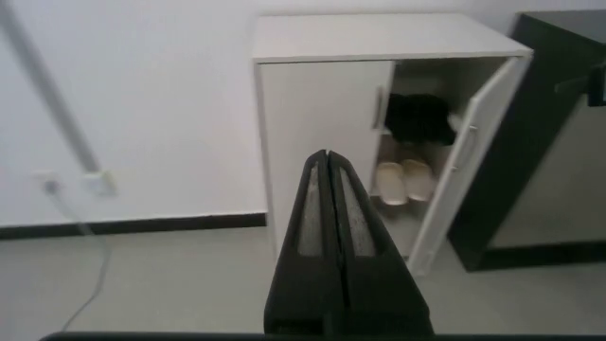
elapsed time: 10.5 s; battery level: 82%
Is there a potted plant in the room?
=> No, there isn't.
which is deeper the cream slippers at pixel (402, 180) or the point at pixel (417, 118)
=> the cream slippers
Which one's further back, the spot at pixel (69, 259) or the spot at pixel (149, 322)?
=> the spot at pixel (69, 259)
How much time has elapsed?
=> The elapsed time is 10.5 s.
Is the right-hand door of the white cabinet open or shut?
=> It is open.
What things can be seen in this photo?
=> A white cabinet, a pair of light slippers, a dark item, a white wall with a cable, a dark piece of furniture and a black gripper.
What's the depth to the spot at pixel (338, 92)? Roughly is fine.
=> 56cm
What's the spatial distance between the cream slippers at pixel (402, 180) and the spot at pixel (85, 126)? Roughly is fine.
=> 89cm
